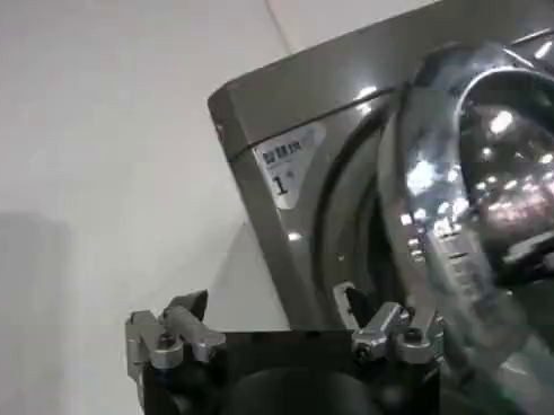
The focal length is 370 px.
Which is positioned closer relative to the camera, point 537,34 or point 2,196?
point 537,34

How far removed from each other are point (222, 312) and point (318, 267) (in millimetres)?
914

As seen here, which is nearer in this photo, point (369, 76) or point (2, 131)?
point (369, 76)

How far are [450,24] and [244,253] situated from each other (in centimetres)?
104.3

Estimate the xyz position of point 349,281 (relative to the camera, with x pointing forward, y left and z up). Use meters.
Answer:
(0.588, -0.113, -0.116)

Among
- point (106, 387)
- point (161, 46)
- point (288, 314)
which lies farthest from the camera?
point (161, 46)

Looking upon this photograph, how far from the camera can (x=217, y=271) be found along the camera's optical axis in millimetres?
1459

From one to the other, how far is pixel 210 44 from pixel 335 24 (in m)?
0.610

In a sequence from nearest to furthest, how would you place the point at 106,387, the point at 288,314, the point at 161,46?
1. the point at 288,314
2. the point at 106,387
3. the point at 161,46

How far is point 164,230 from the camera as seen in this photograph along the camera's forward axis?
59.72 inches

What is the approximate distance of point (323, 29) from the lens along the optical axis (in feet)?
5.886

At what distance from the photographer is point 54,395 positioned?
4.385 feet

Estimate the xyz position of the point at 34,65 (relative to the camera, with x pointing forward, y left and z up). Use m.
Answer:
(1.786, 1.195, 0.697)

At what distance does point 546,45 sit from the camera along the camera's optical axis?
67.8 centimetres

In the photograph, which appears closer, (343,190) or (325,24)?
(343,190)

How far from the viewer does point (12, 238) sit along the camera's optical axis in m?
1.526

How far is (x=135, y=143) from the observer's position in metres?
1.642

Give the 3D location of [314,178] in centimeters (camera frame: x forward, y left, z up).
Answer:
(62.5, -6.1, 4.8)

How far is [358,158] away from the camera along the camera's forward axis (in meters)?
0.621

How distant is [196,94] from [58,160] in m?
0.691

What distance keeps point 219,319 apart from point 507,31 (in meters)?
1.211

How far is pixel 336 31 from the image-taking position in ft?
5.863

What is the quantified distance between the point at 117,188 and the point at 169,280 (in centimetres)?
46.9
